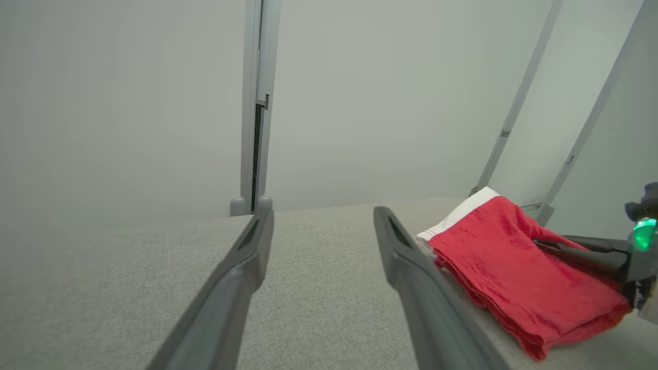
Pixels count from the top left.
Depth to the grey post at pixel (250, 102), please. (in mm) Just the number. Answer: 571
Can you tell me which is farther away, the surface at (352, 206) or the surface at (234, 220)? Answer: surface at (352, 206)
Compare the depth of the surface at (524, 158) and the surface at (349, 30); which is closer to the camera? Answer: surface at (349, 30)
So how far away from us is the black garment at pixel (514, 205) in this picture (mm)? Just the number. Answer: Can't see any black garment.
